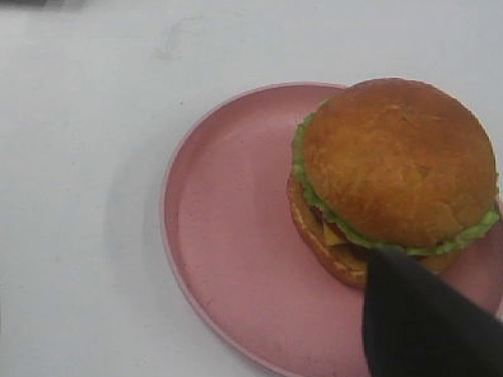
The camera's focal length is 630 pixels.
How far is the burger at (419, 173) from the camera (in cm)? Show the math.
Physical size: about 11.6 cm
Endpoints: (289, 200), (495, 158)
Size in pixels = sqrt((495 - 289)^2 + (200 - 158)^2) = 210 px
Depth = focal length * physical size / size in pixels = 630 * 11.6 / 210 = 34.8 cm
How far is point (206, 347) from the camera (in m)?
0.36
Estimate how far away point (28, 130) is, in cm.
45.7
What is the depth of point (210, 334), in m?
0.36
